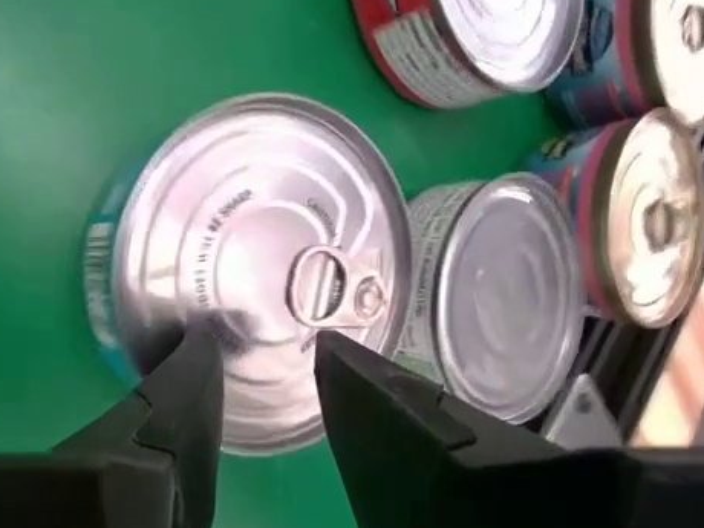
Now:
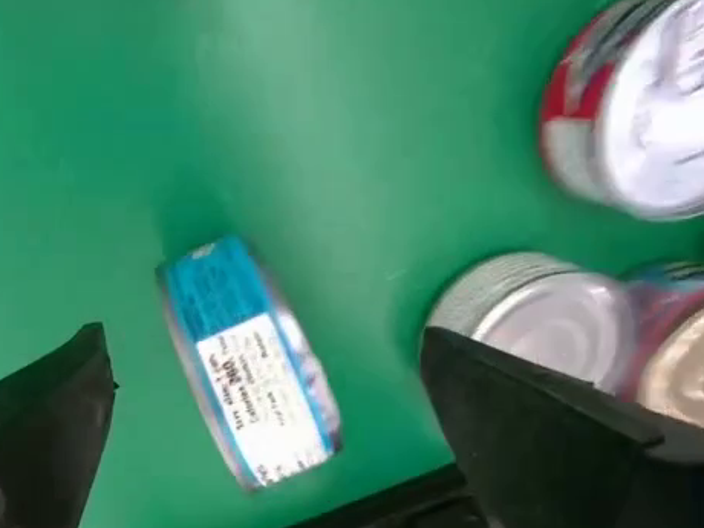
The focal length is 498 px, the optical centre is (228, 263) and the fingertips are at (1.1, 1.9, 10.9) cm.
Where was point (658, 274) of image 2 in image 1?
[542, 160]
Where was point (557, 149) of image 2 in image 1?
[398, 59]
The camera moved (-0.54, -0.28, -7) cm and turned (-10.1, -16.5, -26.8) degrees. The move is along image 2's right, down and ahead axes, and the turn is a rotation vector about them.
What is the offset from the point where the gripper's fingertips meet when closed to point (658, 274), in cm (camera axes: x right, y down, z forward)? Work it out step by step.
Same point in image 1: (542, 160)
Lens distortion: small
Corrected for the turn = (542, 160) rotated by (10.1, 16.5, 26.8) degrees = (850, 271)
Disparity in x = 850 − 658 = 192 px
Pixels from centre = 850 − 228 = 622 px
Depth = (focal length × move right − pixels from centre × move ahead) ÷ disparity = (498 × (-0.54) − 622 × (-7)) ÷ 192 = (-268.92 − (-4354)) ÷ 192 = 4085.08 ÷ 192 = 21.3 cm
Right of the camera ≈ 18.6 cm
Down from the camera ≈ 0.5 cm
Offset = (right, down, depth) − fingertips = (18.6, 0.5, 21.3) − (1.1, 1.9, 10.9) = (17.5, -1.4, 10.4) cm
Would the fingertips close on that exact spot? no
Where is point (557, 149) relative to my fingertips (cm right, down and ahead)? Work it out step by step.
Same point in image 1: (398, 59)
Lens distortion: small
Corrected for the turn = (398, 59) rotated by (10.1, 16.5, 26.8) degrees = (729, 68)
Disparity in x = 729 − 557 = 172 px
Pixels from centre = 729 − 228 = 501 px
Depth = (focal length × move right − pixels from centre × move ahead) ÷ disparity = (498 × (-0.54) − 501 × (-7)) ÷ 172 = (-268.92 − (-3507)) ÷ 172 = 3238.08 ÷ 172 = 18.8 cm
Right of the camera ≈ 12.6 cm
Down from the camera ≈ -4.4 cm
Offset = (right, down, depth) − fingertips = (12.6, -4.4, 18.8) − (1.1, 1.9, 10.9) = (11.5, -6.3, 7.9) cm
Would the fingertips close on that exact spot? no
